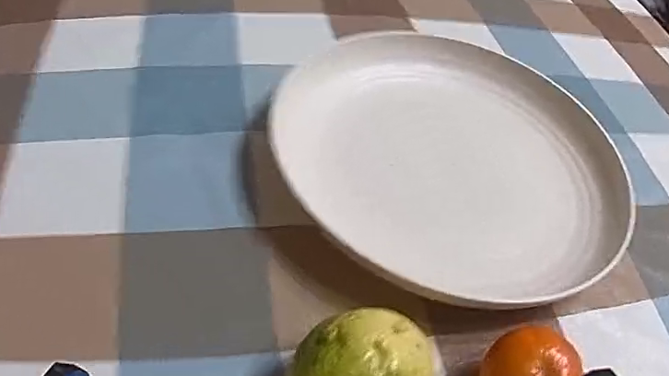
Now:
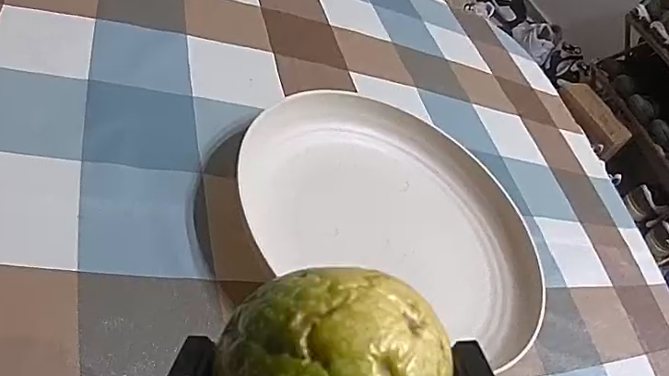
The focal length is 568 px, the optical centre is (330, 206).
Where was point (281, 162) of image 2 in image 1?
[330, 109]
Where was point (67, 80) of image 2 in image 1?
[117, 71]
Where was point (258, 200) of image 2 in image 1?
[295, 148]
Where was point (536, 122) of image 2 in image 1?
[626, 42]
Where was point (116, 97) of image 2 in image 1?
[165, 77]
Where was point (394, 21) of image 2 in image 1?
out of view
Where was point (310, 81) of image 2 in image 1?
[366, 33]
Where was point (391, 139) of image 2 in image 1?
[452, 72]
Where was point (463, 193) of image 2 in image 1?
[538, 114]
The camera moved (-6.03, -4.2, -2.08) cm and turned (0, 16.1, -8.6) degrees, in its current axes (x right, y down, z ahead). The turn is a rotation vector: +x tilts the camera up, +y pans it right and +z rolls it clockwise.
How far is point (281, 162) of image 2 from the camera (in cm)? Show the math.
In image 1: (330, 109)
Lens distortion: small
Corrected for the turn = (330, 109) rotated by (0, -16.1, 8.6) degrees = (182, 94)
Shift in x = 182 - 281 = -99 px
Pixels from centre = 182 - 330 = -148 px
Depth = (focal length * move right - pixels from centre * move ahead) / shift = (568 * (-6.03) - (-148) * (-2.08)) / (-99) = (-3425.04 - 307.84) / (-99) = -3732.88 / (-99) = 37.7 cm
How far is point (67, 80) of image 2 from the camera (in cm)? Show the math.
In image 1: (117, 71)
Lens distortion: too large to triangulate
Depth by eye ≈ 34.9 cm
